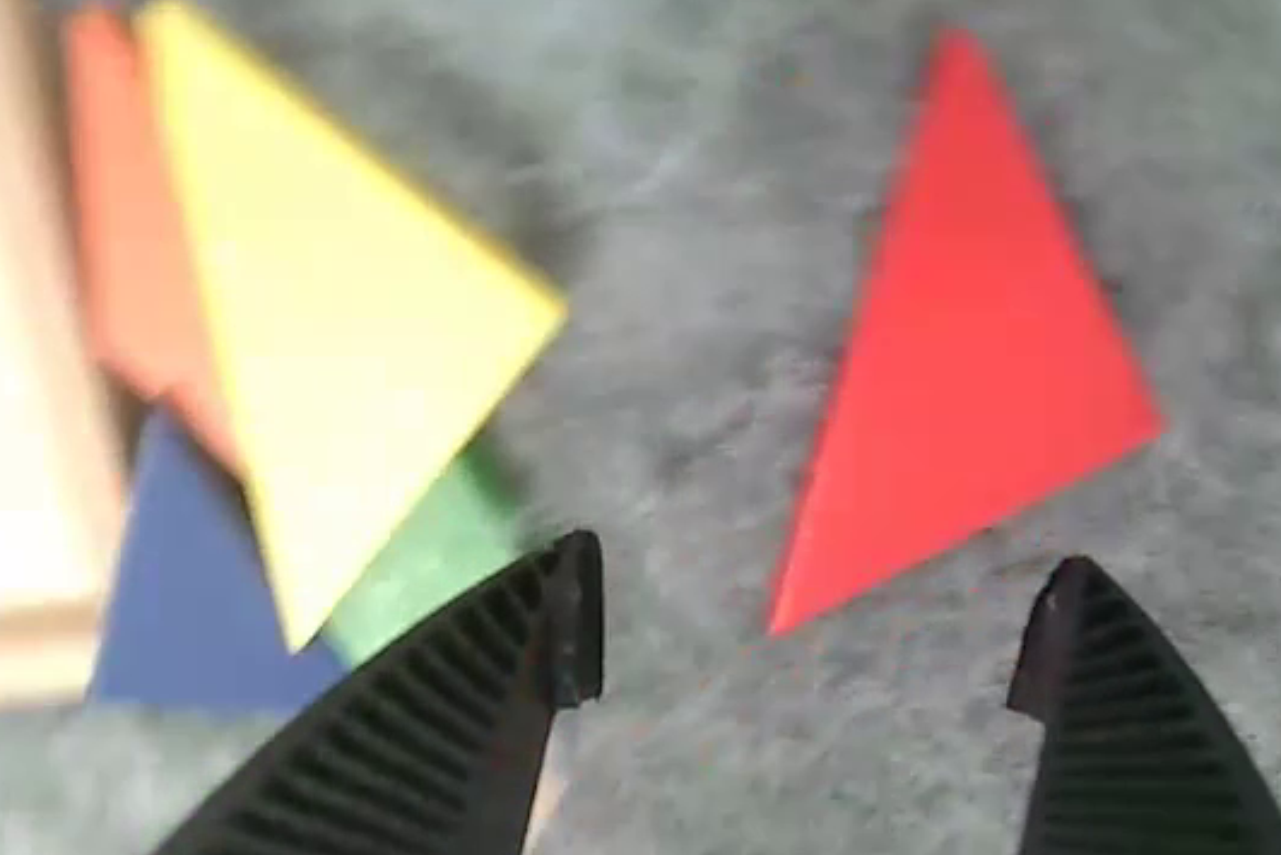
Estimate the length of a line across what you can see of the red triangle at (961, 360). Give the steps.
True size ≈ 5.0 cm
Edge pixels: (853, 328), (1160, 419)
Size in the image = √((1160 − 853)² + (419 − 328)²) = 320 px
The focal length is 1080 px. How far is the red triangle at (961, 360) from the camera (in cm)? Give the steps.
Distance from the camera = focal length × true size ÷ size in the image = 1080 × 5.0 ÷ 320 = 16.9 cm
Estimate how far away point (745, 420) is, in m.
0.18
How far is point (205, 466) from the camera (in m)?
0.17
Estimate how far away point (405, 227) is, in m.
0.15
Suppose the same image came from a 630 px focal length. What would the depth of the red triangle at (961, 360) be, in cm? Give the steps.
Distance from the camera = focal length × true size ÷ size in the image = 630 × 5.0 ÷ 320 = 9.8 cm
